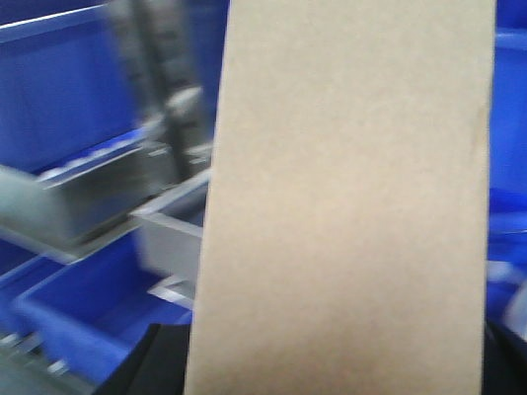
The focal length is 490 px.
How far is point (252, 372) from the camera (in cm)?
8.3
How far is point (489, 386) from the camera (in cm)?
8.8
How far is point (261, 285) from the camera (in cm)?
8.3
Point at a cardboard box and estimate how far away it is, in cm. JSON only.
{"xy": [345, 227], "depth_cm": 8.1}
